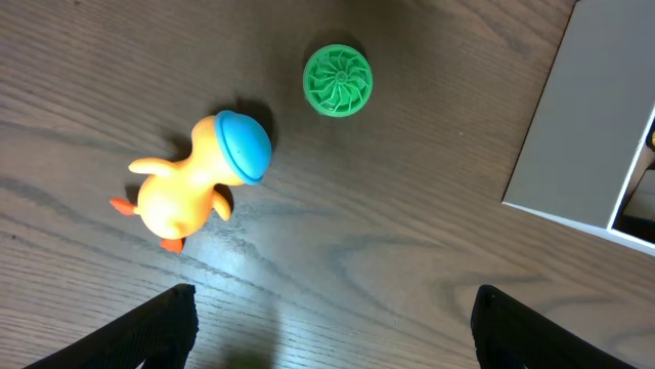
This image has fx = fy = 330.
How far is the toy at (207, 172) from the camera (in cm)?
21.8
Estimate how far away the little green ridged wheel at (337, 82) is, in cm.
23.4
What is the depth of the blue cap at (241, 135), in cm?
22.0
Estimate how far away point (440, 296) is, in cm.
30.4
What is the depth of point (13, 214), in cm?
24.4
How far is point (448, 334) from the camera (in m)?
0.310
